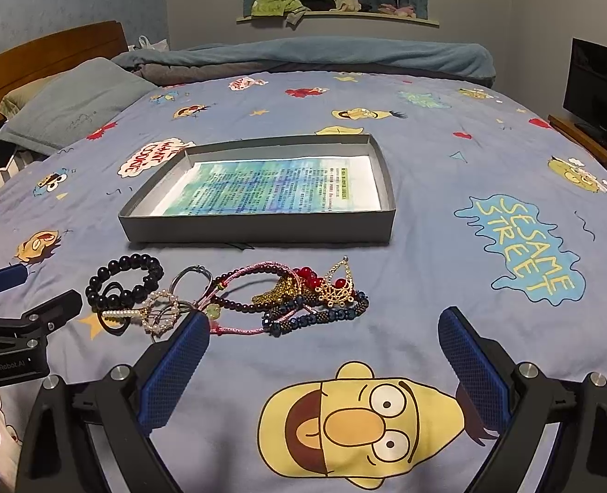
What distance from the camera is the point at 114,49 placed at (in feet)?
3.84

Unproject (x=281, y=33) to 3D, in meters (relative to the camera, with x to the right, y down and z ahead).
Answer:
(-0.209, -1.703, 1.823)

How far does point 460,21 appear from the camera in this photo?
1.49 m

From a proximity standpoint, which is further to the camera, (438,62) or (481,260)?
(438,62)

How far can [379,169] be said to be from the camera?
33.2 centimetres

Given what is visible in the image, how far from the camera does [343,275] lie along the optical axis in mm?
235

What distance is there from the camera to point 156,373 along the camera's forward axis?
0.233 feet

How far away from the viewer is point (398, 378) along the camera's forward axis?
166mm

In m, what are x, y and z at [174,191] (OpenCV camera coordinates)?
(-0.187, -0.076, 0.376)

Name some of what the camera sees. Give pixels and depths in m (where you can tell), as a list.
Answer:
- rolled blanket (325, 55): 1.005 m
- printed blue-green sheet (274, 189): 0.351 m
- black bead bracelet (125, 280)
- shallow grey box (255, 229): 0.261 m

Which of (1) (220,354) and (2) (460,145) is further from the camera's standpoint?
(2) (460,145)

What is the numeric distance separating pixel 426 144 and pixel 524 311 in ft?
1.10

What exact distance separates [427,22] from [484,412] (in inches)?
99.19

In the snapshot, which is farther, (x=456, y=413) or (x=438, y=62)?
(x=438, y=62)

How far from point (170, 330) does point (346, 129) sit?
44.1 cm

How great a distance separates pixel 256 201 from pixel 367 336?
8.27 inches

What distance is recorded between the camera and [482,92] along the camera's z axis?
75.9cm

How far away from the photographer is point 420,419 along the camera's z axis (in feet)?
0.47
